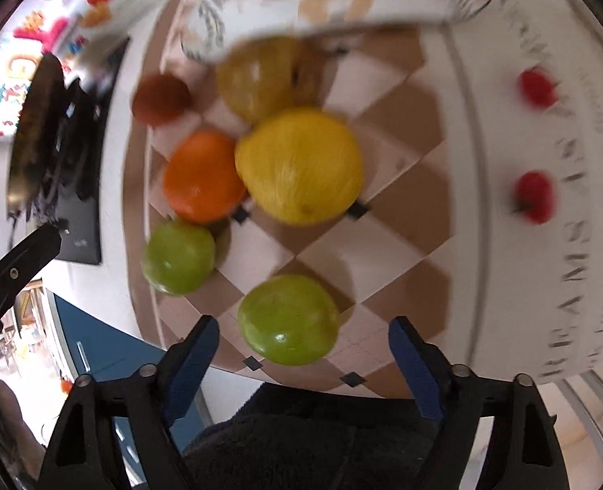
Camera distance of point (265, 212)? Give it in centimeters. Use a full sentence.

In this image, the depth of point (265, 212) is roughly 17.4 cm.

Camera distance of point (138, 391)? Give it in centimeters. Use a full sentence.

In this image, the depth of point (138, 391) is roughly 5.7 cm.

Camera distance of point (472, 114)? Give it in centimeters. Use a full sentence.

In this image, the depth of point (472, 114) is roughly 11.8 cm.

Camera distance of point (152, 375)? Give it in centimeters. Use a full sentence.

In this image, the depth of point (152, 375) is roughly 6.7 cm.

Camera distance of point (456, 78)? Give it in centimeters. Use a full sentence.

In this image, the depth of point (456, 78) is roughly 11.7 cm.

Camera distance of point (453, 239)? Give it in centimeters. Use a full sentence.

In this image, the depth of point (453, 239) is roughly 13.2 cm.

